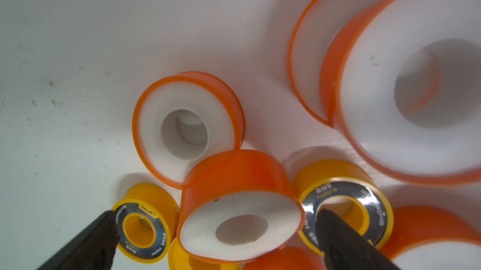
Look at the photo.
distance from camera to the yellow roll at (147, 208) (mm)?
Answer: 149 millimetres
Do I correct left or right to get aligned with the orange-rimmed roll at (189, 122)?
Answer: left
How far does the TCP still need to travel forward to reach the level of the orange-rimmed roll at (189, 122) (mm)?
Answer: 65 millimetres
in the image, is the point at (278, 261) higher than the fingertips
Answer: no
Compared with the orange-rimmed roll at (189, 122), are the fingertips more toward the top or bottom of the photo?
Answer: bottom
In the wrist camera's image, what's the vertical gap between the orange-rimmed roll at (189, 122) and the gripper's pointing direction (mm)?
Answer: up by 13 millimetres
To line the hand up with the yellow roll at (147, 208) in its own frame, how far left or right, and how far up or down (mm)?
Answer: left by 56 millimetres / down by 42 millimetres
